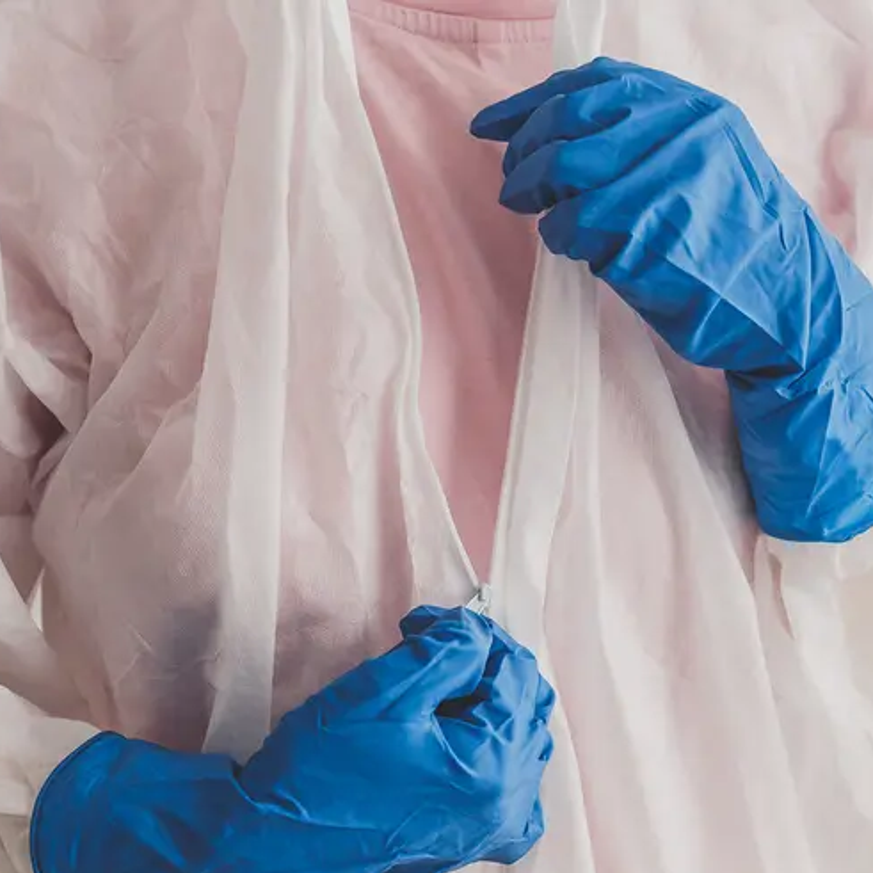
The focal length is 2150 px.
I'd like the distance from the camera to the blue rubber glove near x=315, y=790.
(a) 822 mm
(b) 224 mm
(c) 429 mm
a
